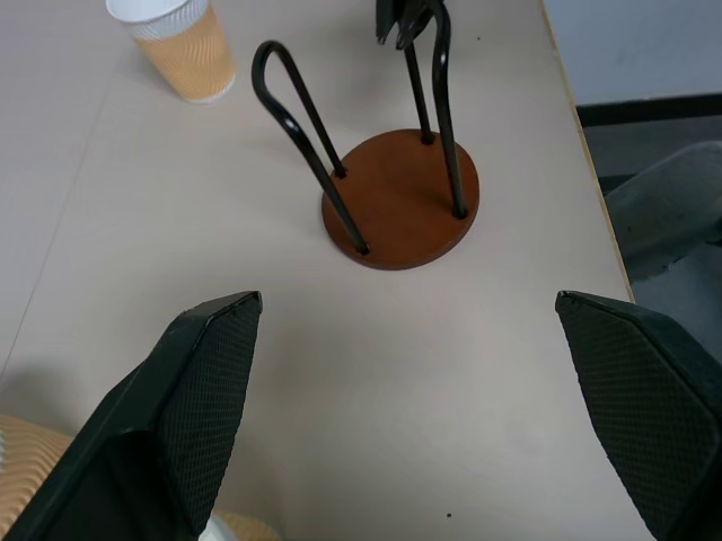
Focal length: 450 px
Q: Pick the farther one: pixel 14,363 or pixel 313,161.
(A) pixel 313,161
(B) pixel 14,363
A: B
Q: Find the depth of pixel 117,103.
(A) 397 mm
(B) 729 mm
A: A
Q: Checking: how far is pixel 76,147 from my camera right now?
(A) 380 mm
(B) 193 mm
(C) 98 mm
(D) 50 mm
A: A
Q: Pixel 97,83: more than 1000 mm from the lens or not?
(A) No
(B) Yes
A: A
